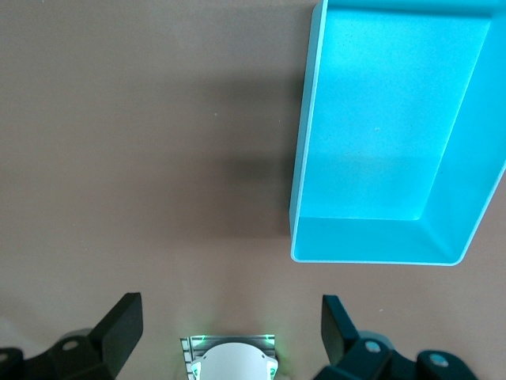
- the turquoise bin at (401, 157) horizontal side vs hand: right
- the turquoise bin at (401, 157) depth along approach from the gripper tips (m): 0.30
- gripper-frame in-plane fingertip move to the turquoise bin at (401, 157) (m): right: 0.23, then up: 0.08
